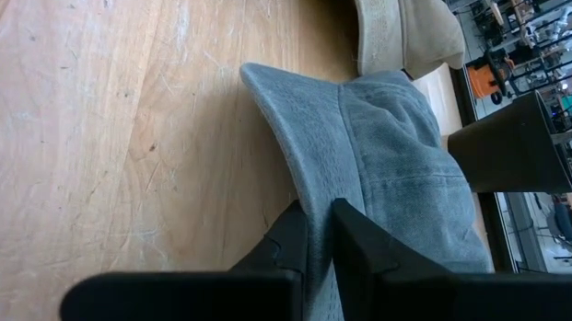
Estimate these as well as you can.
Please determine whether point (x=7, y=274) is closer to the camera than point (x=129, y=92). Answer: Yes
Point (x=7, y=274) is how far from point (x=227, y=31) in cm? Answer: Approximately 14.1 centimeters
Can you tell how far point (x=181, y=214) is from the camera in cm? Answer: Approximately 12.3 centimeters
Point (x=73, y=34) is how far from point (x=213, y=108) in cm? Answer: Approximately 6.1 centimeters
